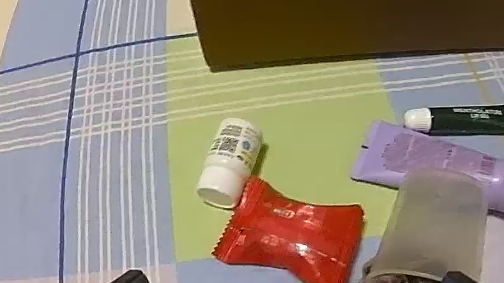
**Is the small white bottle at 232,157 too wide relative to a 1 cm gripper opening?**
Yes.

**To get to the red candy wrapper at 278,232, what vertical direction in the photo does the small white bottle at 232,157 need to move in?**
Down.

